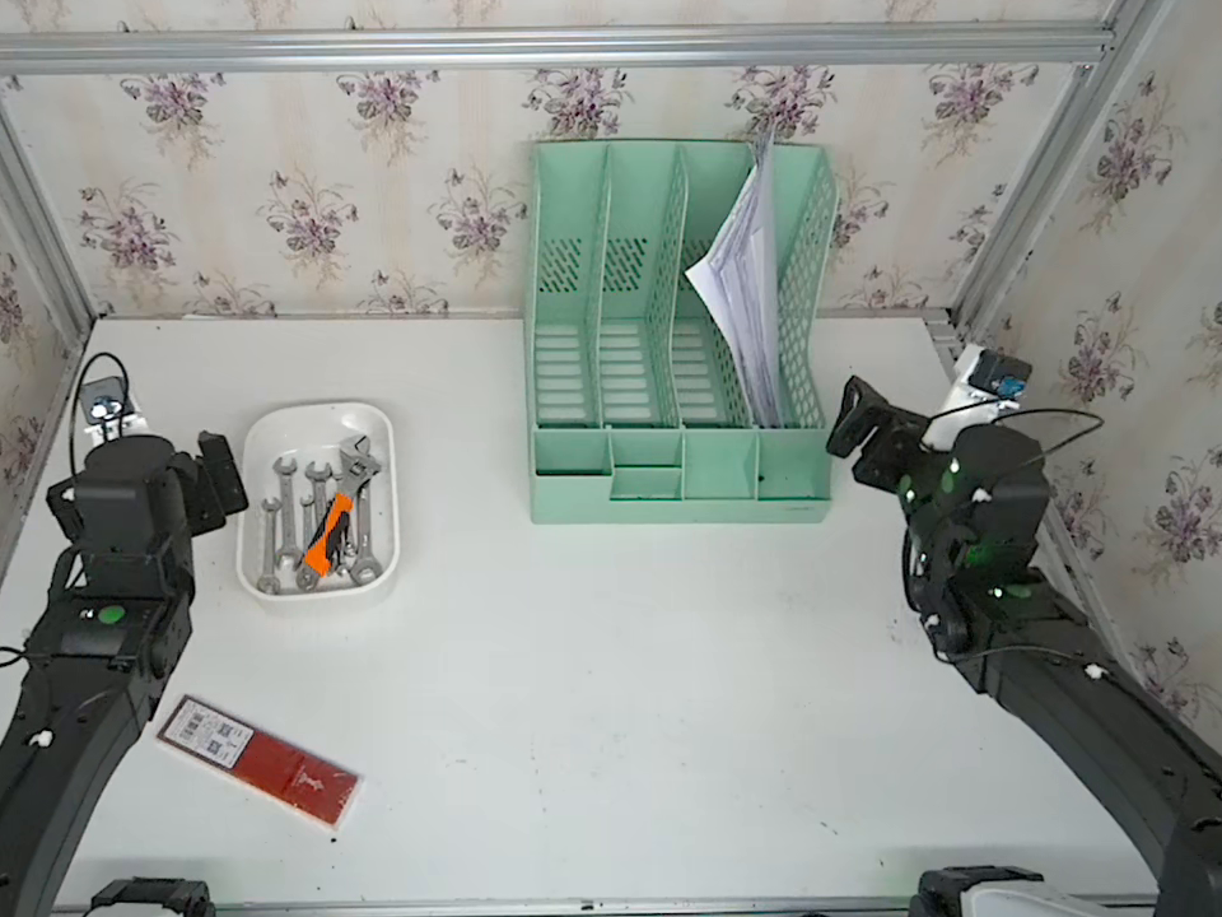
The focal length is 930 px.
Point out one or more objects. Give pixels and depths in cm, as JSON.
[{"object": "aluminium frame horizontal bar", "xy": [127, 40], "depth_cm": 97.4}, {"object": "white paper sheets", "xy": [735, 269], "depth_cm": 90.9}, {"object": "red rectangular packaged box", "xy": [318, 787], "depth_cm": 83.2}]
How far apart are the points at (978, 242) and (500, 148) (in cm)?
62.8
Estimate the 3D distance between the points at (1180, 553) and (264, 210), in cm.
106.4
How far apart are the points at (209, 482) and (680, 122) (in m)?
0.681
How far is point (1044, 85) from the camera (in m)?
1.022
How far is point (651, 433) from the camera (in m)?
1.001
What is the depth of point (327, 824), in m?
0.821
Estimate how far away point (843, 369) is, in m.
1.188
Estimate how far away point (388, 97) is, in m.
1.040
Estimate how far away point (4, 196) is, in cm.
107.6
